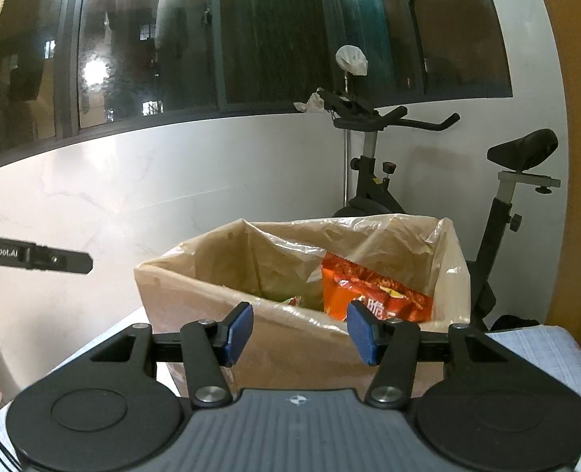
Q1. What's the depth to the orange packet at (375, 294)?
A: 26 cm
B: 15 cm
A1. A

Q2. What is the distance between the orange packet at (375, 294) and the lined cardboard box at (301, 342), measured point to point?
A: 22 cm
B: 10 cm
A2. B

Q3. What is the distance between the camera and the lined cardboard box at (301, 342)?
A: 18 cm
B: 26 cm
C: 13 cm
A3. A

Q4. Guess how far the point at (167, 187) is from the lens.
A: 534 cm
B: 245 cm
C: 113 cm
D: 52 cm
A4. C

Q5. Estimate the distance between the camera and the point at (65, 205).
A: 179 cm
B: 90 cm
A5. B

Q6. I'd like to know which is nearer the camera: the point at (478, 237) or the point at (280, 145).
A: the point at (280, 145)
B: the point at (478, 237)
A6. B

